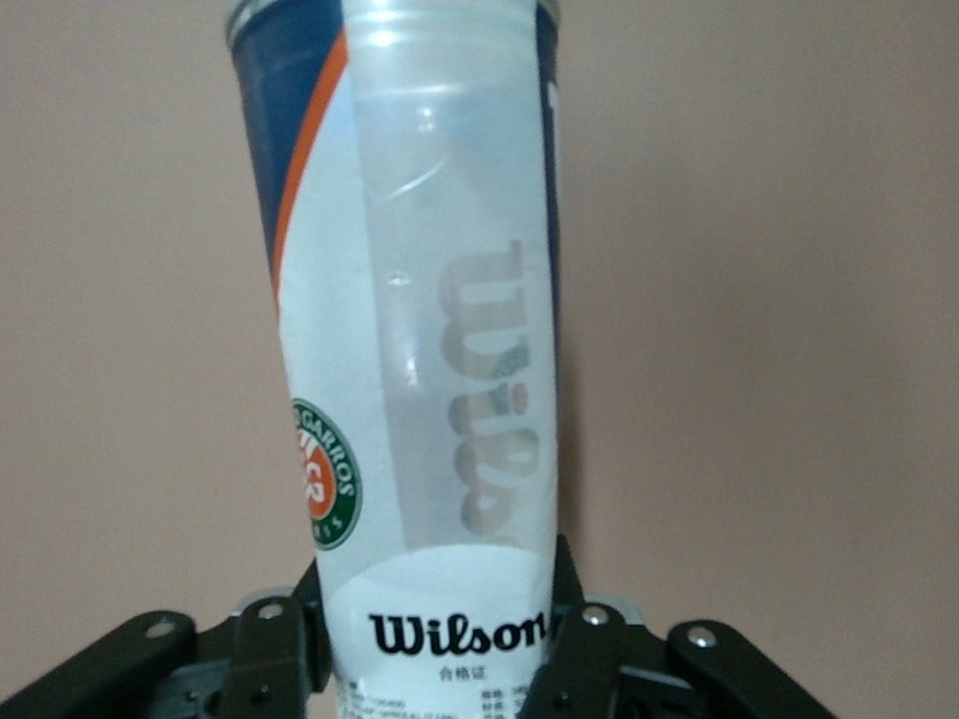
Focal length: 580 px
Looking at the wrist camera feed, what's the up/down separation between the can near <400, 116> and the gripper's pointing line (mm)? The can near <400, 116> is 108 millimeters up.
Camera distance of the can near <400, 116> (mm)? Looks like 93 millimeters.
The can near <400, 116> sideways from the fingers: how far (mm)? 3 millimeters to the left to line up with the can near <400, 116>.
